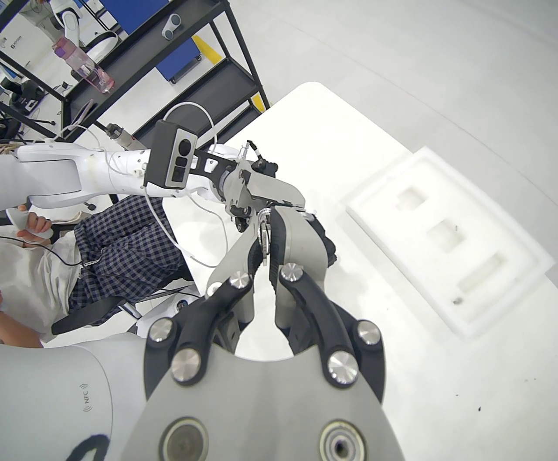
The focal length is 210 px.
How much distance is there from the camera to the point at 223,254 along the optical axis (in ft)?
1.745

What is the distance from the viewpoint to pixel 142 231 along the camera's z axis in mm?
721

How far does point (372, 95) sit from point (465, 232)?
1.292 meters

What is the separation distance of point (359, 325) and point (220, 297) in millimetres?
51

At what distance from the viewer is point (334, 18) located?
1.673 meters

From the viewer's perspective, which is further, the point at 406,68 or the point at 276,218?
the point at 406,68

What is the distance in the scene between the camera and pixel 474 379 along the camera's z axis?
31.5cm

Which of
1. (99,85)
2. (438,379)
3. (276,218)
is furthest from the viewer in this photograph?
(99,85)

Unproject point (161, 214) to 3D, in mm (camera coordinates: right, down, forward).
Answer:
(-422, -32, 788)

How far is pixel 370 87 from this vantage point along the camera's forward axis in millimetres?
1323

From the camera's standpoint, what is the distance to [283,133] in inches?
23.32

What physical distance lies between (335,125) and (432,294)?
44.9cm

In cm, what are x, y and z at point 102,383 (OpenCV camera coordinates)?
(-26.4, 25.1, 29.9)

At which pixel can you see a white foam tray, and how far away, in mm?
(445, 245), 369 mm

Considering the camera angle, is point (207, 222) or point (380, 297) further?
point (207, 222)

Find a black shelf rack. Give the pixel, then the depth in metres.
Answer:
(200, 96), 1.131 metres

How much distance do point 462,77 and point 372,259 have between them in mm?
1533

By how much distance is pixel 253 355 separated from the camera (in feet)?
1.437

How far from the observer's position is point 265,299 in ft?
1.534
